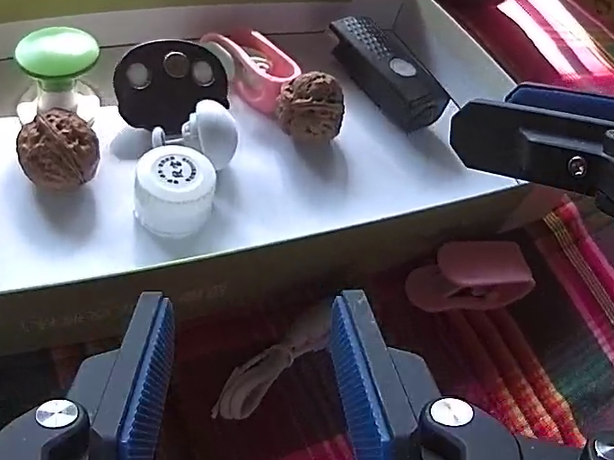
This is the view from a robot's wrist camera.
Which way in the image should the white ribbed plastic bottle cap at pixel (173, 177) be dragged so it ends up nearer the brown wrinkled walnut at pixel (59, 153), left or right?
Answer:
left
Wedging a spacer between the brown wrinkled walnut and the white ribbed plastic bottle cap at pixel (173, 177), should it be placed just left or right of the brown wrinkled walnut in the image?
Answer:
right
